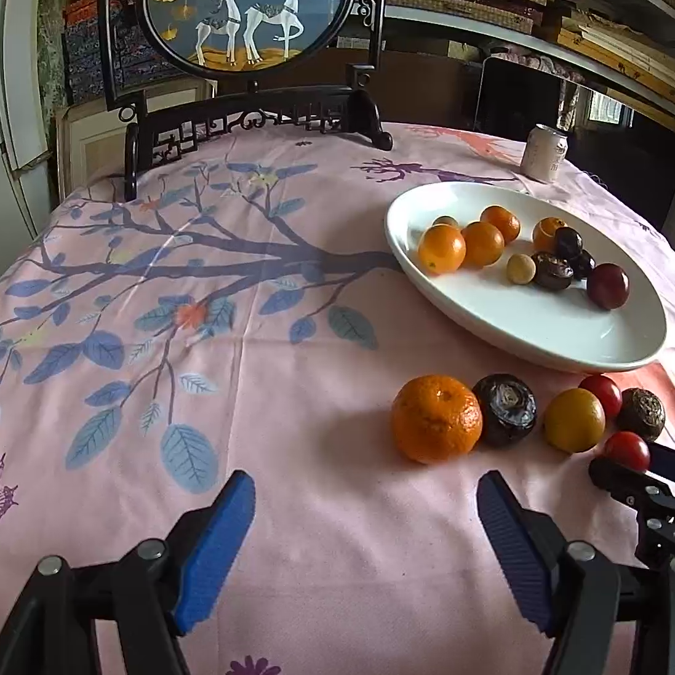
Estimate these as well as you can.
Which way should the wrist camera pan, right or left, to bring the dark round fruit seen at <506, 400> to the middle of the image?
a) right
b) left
a
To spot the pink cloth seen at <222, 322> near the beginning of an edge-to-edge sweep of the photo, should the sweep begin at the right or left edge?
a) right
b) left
b
